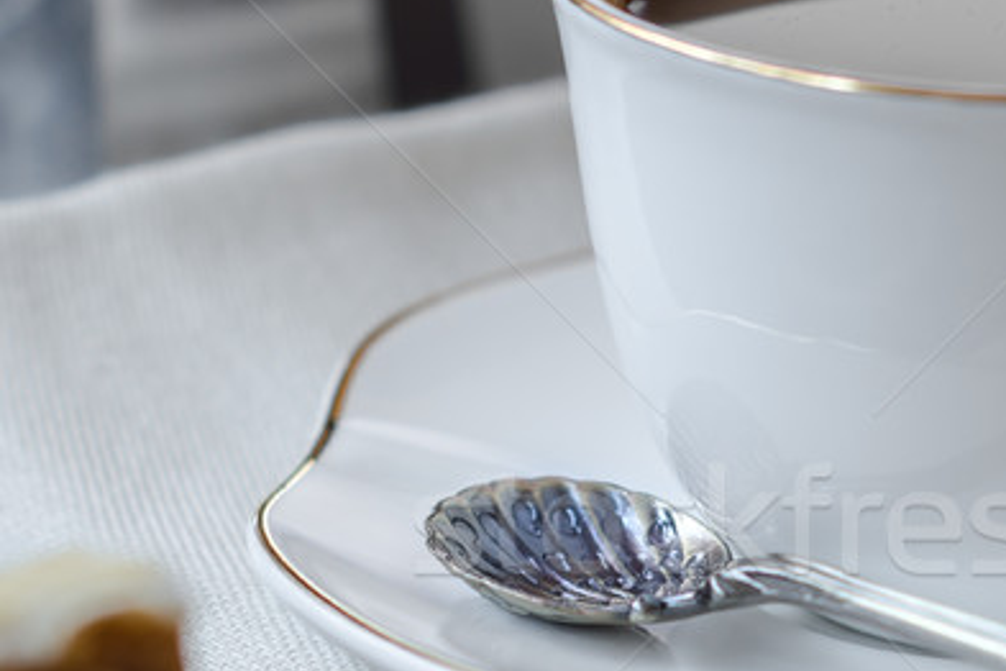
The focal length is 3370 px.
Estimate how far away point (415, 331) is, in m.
0.331
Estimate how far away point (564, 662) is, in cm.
26.9
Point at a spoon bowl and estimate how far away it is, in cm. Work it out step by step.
Location: (579, 551)
Edges: (426, 526), (720, 569)
Size in pixels = √((720 - 426)² + (569 - 526)²) = 297 px
Actual size ≈ 2.5 cm
Distance = focal length × actual size / size in pixels = 3370 × 2.5 / 297 = 28.4 cm
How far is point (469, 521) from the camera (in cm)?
28.6
